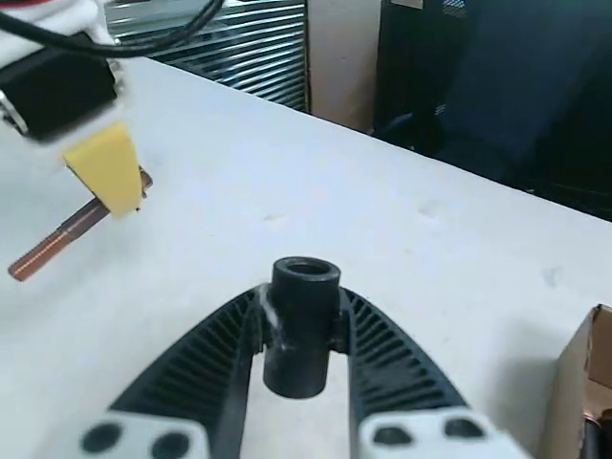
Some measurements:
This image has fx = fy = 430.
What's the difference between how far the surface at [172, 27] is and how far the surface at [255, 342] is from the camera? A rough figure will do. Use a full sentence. From the viewpoint, the surface at [172, 27] is farther than the surface at [255, 342] by approximately 73 centimeters.
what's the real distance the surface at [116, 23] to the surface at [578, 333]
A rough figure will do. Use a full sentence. The surface at [116, 23] and the surface at [578, 333] sit about 83 centimeters from each other.
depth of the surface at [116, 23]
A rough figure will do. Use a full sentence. From the lens, the surface at [116, 23] is about 76 centimeters away.
